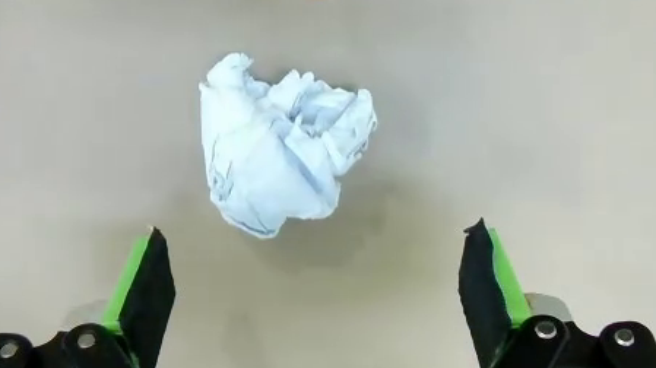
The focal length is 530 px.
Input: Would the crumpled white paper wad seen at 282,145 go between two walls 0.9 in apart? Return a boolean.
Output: false
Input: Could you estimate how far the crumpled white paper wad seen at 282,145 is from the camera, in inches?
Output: 6.3
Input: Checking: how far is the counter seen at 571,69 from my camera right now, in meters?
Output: 0.183
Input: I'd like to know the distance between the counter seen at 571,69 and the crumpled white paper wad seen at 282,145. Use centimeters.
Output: 11.6
